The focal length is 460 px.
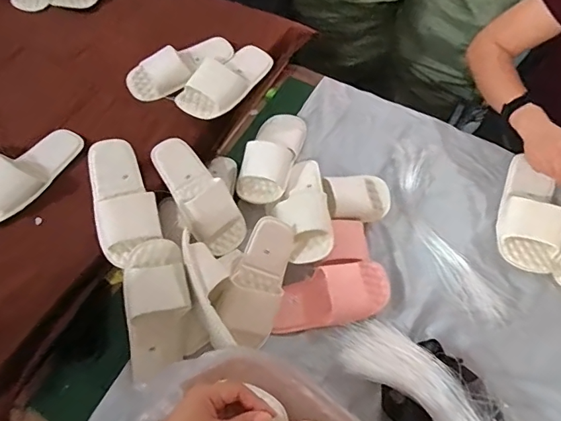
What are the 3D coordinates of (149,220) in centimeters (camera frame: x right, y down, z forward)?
(-21.9, 1.7, 74.6)

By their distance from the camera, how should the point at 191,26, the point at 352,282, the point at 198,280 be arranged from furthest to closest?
1. the point at 191,26
2. the point at 352,282
3. the point at 198,280

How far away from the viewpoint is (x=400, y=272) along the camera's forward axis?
860mm

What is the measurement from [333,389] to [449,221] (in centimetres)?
40.9

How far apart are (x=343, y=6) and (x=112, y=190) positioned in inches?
57.40

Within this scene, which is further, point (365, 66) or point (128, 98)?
point (365, 66)

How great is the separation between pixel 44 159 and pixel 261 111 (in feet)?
1.55

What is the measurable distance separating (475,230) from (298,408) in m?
0.58

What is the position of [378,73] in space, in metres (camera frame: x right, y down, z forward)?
(0.439, -0.616, 2.073)

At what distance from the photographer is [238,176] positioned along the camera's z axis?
90.8 centimetres

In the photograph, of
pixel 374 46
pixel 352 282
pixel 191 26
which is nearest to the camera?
pixel 352 282

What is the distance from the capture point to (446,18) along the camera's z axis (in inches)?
62.67

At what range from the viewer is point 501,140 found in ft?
3.74

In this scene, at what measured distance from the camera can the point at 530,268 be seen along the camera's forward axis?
0.87m

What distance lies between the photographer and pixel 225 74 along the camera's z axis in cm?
92.0

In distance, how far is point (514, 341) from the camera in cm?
79.1

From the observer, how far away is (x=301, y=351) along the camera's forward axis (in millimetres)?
772

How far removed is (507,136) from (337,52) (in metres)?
1.09

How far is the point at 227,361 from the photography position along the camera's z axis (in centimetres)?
54.1

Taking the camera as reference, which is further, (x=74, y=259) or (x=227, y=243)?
(x=227, y=243)

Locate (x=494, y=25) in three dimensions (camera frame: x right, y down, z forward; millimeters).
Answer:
(432, -375, 949)

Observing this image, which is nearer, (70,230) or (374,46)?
(70,230)

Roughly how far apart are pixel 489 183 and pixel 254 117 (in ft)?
1.71
